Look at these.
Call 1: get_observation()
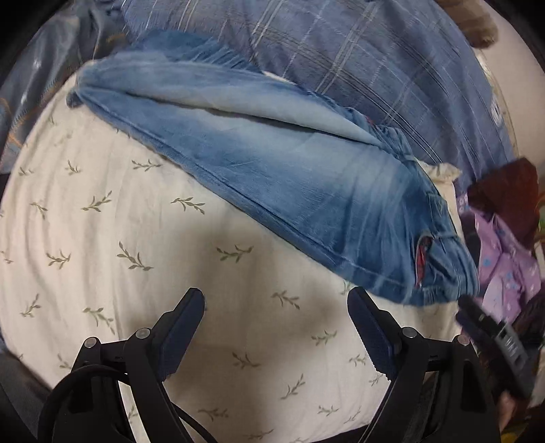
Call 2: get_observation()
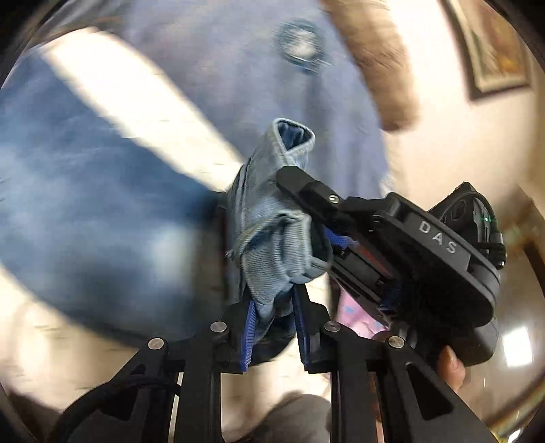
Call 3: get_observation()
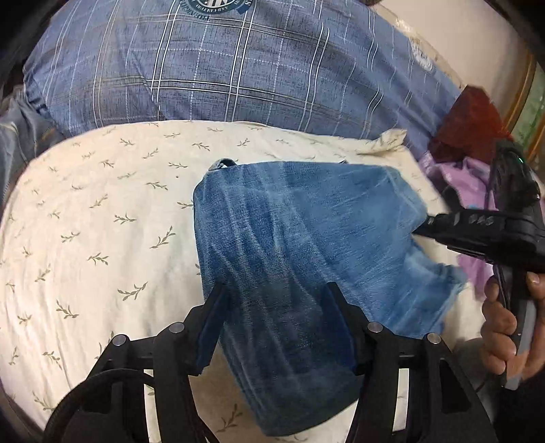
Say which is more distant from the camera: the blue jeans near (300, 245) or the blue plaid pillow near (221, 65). The blue plaid pillow.
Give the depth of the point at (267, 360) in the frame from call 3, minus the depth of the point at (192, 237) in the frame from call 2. -14.2 cm.
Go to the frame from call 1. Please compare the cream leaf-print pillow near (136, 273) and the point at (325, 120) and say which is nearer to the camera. The cream leaf-print pillow near (136, 273).
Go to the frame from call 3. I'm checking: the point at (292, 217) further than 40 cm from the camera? No.
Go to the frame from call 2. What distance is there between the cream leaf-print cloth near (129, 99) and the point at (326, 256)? 32.7 cm.
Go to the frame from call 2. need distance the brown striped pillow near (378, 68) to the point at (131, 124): 63.6 cm.
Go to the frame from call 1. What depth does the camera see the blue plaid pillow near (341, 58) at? 30.3 cm.
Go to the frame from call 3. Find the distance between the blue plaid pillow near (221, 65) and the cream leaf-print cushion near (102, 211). 38.3 cm.
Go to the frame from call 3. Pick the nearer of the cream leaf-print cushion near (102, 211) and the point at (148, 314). The point at (148, 314).
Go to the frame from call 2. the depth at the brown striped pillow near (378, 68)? 42.4 cm.
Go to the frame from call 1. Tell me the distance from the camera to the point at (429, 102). 32.9 cm.
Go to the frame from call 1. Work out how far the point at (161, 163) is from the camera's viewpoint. 19.4 cm.
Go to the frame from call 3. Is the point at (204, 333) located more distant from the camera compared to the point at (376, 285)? No.
